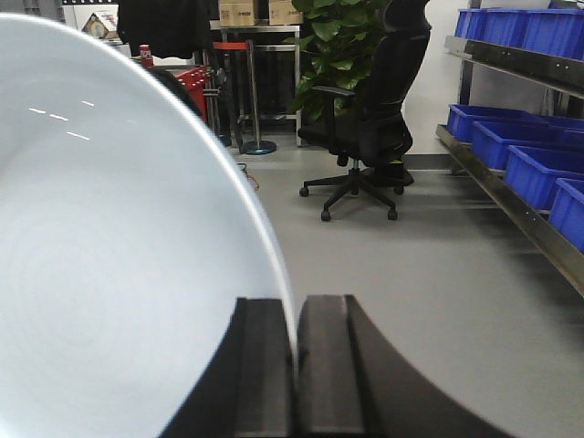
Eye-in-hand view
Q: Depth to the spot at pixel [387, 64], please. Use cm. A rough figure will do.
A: About 223 centimetres
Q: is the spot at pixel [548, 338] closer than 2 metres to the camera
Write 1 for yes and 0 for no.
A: 1
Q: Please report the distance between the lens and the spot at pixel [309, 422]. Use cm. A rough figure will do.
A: About 8 centimetres
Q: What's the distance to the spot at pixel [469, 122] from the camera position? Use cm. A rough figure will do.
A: About 266 centimetres
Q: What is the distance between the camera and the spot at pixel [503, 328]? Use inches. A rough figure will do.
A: About 67 inches
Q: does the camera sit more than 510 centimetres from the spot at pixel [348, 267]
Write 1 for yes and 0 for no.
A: 0
